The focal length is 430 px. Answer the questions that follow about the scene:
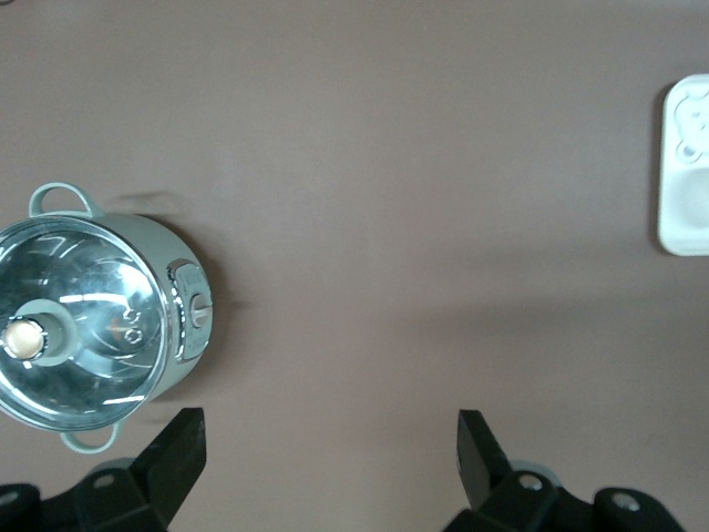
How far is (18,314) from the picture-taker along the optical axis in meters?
0.430

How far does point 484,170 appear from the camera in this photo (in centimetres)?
56.0

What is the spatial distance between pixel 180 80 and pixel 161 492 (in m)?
0.577

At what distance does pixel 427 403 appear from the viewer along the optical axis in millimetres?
595

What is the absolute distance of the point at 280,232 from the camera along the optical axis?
0.581 meters

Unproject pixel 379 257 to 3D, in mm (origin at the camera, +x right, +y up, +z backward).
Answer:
(29, 18, -578)

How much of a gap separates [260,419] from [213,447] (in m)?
0.084

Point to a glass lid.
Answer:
[94,321]

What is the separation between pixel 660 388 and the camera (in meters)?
0.578

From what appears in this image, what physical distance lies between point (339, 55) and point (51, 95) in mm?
394

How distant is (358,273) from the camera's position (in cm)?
58.2

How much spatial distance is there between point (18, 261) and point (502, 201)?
586 millimetres

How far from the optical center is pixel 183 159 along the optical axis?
1.894ft

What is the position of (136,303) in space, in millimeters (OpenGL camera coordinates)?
(-265, -39, -511)

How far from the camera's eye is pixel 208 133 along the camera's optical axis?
1.878 ft

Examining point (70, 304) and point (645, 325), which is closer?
point (70, 304)

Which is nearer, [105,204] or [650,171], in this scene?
[650,171]
